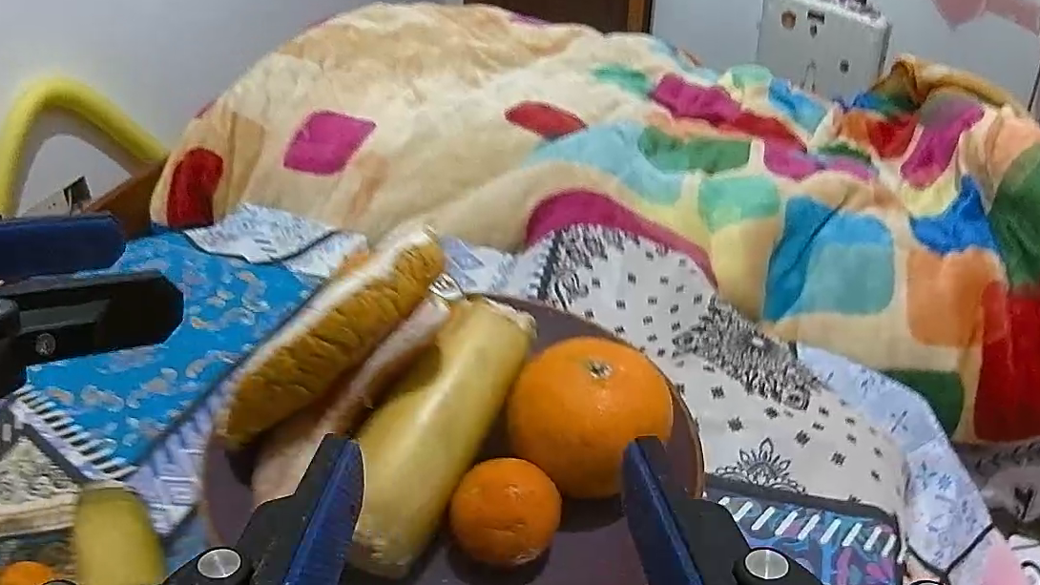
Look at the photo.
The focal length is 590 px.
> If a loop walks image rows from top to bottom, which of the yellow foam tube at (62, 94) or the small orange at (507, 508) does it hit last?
The small orange
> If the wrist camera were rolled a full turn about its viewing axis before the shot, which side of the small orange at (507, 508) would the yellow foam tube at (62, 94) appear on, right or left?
Left
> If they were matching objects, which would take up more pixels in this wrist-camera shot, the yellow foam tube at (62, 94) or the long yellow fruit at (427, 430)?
The long yellow fruit
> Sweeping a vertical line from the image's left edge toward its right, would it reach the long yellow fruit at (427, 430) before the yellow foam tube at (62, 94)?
No
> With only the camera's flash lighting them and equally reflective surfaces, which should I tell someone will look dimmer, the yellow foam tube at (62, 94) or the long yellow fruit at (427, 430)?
The yellow foam tube
